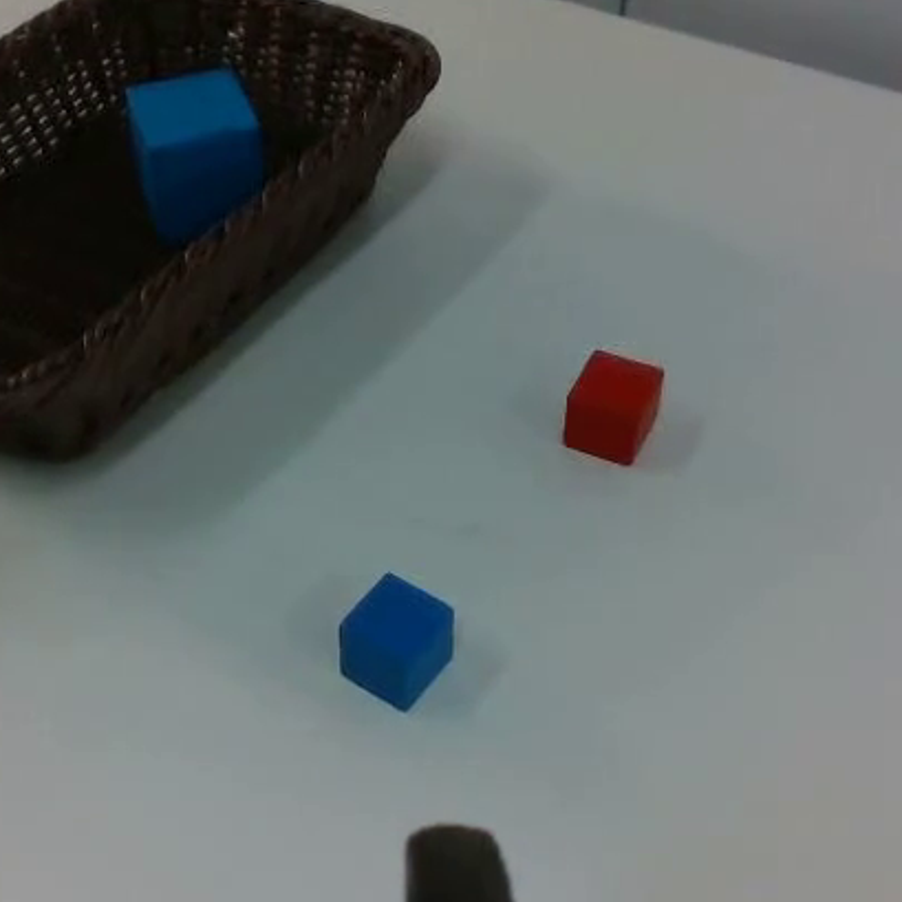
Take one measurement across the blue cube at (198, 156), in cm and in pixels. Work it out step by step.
Real size ≈ 5.5 cm
Opposite edges: (137, 169), (260, 143)
Apparent size = sqrt((260 - 137)^2 + (169 - 143)^2) = 126 px
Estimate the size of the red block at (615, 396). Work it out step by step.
Real size ≈ 4.0 cm
Opposite edges: (596, 455), (628, 359)
Apparent size = sqrt((628 - 596)^2 + (455 - 359)^2) = 101 px
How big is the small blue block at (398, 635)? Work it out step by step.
Real size ≈ 4.1 cm
Opposite edges: (366, 690), (425, 591)
Apparent size = sqrt((425 - 366)^2 + (690 - 591)^2) = 115 px
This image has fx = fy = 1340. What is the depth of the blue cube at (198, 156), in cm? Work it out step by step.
Depth = focal length * real size / apparent size = 1340 * 5.5 / 126 = 58.5 cm
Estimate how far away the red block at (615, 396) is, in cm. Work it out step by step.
Depth = focal length * real size / apparent size = 1340 * 4.0 / 101 = 53.1 cm
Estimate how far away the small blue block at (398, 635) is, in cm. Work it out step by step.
Depth = focal length * real size / apparent size = 1340 * 4.1 / 115 = 47.8 cm
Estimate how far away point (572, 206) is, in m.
0.648
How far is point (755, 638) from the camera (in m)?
0.478
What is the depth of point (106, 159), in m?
0.671
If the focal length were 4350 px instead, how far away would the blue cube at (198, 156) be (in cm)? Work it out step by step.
Depth = focal length * real size / apparent size = 4350 * 5.5 / 126 = 189.9 cm
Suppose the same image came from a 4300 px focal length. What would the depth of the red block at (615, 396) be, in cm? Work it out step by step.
Depth = focal length * real size / apparent size = 4300 * 4.0 / 101 = 170.3 cm
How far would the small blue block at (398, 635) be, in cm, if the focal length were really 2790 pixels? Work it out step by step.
Depth = focal length * real size / apparent size = 2790 * 4.1 / 115 = 99.5 cm
